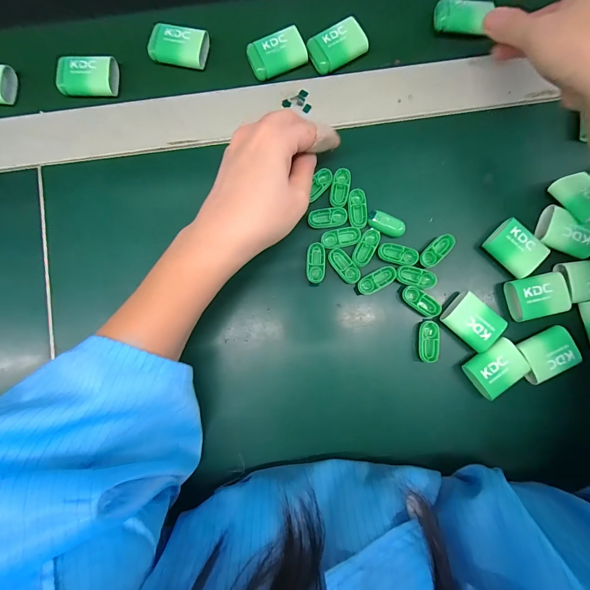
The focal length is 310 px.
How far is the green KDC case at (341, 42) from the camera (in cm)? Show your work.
Opposite edges: (310, 60), (363, 31)
Actual size: about 5.6 cm
Size in the image = sqrt((363 - 310)^2 + (60 - 31)^2) = 60 px
Distance = focal length * actual size / size in the image = 310 * 5.6 / 60 = 28.9 cm
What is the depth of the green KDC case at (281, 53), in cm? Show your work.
Opposite edges: (250, 65), (304, 42)
Actual size: about 5.4 cm
Size in the image = sqrt((304 - 250)^2 + (65 - 42)^2) = 59 px
Distance = focal length * actual size / size in the image = 310 * 5.4 / 59 = 28.4 cm
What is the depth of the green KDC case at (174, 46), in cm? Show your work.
Opposite edges: (148, 42), (208, 52)
Actual size: about 5.8 cm
Size in the image = sqrt((208 - 148)^2 + (52 - 42)^2) = 61 px
Distance = focal length * actual size / size in the image = 310 * 5.8 / 61 = 29.5 cm
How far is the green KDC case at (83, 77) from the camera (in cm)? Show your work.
Opposite edges: (55, 77), (119, 77)
Actual size: about 5.9 cm
Size in the image = 119 - 55 = 64 px
Distance = focal length * actual size / size in the image = 310 * 5.9 / 64 = 28.6 cm
